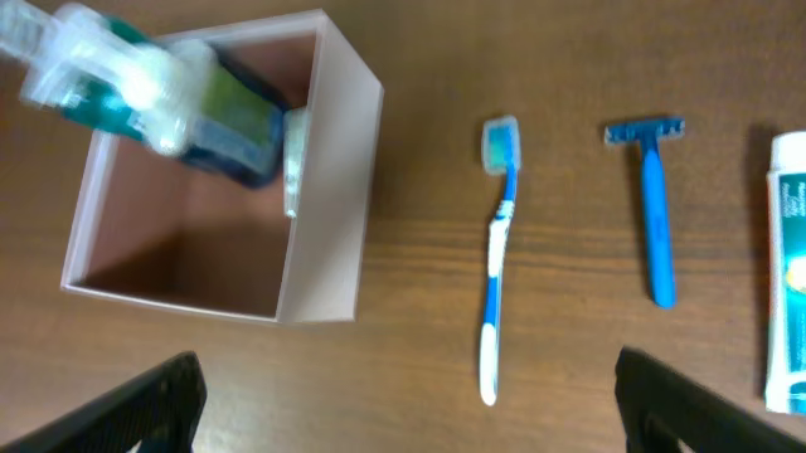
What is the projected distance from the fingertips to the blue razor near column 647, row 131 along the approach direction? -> 181 millimeters.
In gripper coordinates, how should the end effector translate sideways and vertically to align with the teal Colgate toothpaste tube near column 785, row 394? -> Right by 196 millimeters, down by 94 millimeters.
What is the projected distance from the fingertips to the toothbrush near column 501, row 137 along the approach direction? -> 210 millimeters.
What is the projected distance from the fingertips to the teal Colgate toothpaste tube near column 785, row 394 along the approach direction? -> 82 millimeters.
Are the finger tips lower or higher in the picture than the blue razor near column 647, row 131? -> Lower.
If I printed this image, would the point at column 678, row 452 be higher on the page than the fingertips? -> No.
